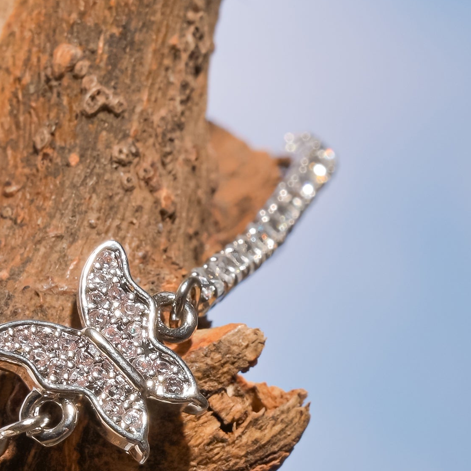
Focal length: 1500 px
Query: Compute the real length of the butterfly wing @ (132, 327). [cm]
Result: 1.2 cm
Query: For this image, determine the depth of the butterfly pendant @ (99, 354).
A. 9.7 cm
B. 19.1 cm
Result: A
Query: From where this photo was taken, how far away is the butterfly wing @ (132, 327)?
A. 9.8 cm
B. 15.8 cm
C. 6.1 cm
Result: A
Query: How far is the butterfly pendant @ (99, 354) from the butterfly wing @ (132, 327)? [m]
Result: 0.003 m
